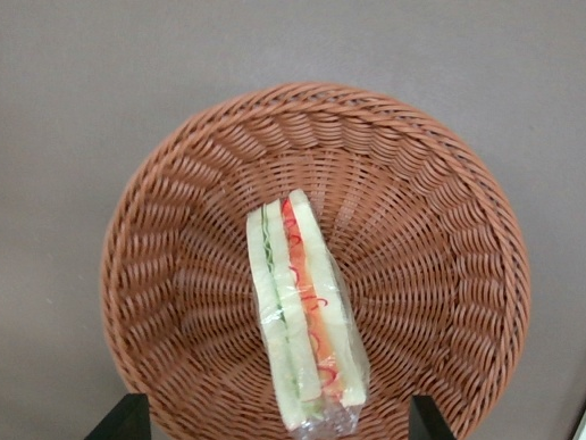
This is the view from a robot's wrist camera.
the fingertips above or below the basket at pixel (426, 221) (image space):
Below.
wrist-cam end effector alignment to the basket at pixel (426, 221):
Right 9.5cm, up 5.4cm.
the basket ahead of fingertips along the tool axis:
17.2cm.
